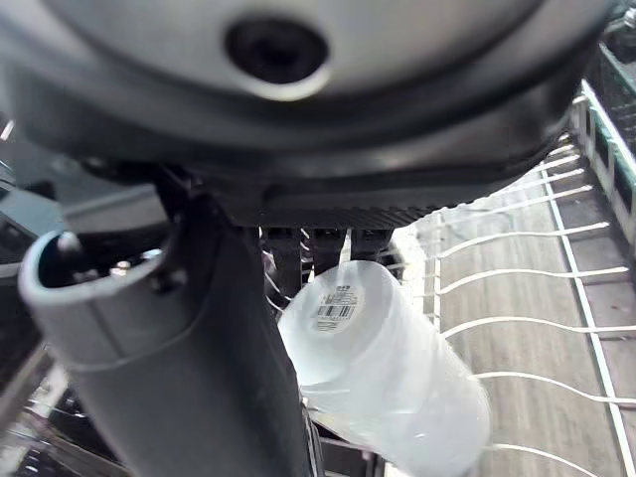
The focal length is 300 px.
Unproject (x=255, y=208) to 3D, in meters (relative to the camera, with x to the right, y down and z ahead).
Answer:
(-0.015, -0.010, 0.072)

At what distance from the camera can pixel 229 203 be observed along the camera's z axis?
0.226 feet

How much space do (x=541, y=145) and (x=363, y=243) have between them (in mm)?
79

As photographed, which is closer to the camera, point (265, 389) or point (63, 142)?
point (63, 142)

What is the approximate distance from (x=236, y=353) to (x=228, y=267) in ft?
0.06

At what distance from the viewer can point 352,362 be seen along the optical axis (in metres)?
0.12

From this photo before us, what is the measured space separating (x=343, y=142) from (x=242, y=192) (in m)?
0.02

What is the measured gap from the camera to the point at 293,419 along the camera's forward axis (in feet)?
0.29

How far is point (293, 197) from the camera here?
6.7 cm

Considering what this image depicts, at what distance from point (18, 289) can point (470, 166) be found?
272mm

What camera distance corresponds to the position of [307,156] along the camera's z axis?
0.182ft

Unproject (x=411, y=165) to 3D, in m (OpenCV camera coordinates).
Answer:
(0.019, -0.016, 0.059)

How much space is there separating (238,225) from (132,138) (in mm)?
32

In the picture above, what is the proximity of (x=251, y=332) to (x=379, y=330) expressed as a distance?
0.207 feet

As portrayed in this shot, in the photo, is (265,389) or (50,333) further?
(265,389)

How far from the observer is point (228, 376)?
65 mm

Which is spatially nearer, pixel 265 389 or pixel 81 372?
pixel 81 372

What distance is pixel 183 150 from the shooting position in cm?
5.3

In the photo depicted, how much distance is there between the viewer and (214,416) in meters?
0.06

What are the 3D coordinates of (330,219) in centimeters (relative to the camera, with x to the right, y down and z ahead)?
(0.4, -0.9, 8.7)

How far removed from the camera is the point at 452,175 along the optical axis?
0.203ft
